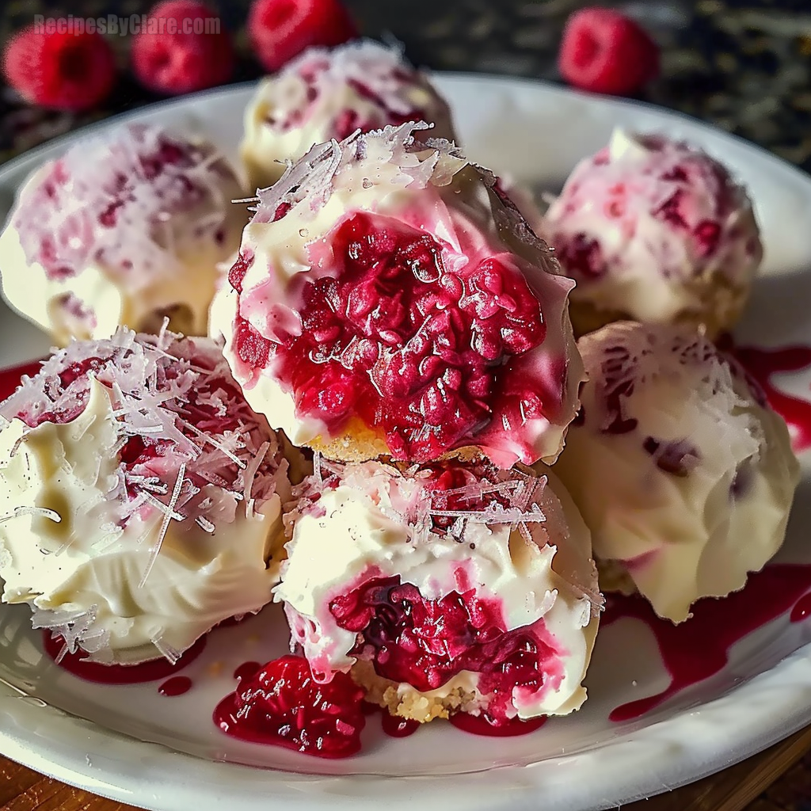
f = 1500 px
Quick one: the fresh raspberry at (607, 53) nearer the lens than the point at (725, 382)? Return a boolean. false
Which is closest to the camera between the point at (725, 228) and the point at (467, 201)? Tell me briefly. Looks like the point at (467, 201).
Calculate the distance from the point at (382, 70) to the fresh raspberry at (607, 53). Answer in a sentence. They're about 4.0 inches apart.
camera to the point at (382, 70) distance pls
Tell me briefly. 9.6 inches.
